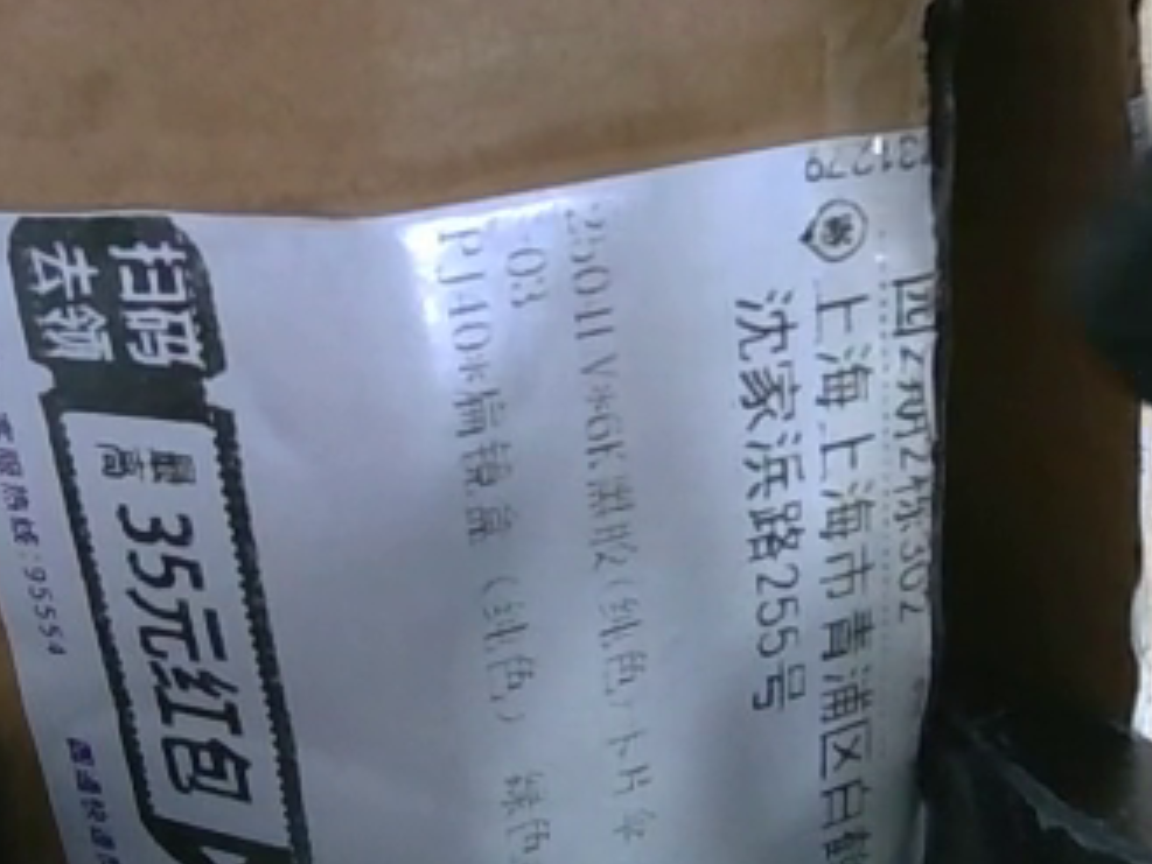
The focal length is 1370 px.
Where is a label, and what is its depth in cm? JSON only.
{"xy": [460, 561], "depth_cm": 7.4}
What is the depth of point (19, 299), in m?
0.076
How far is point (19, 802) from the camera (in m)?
0.092
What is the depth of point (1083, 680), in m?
0.092
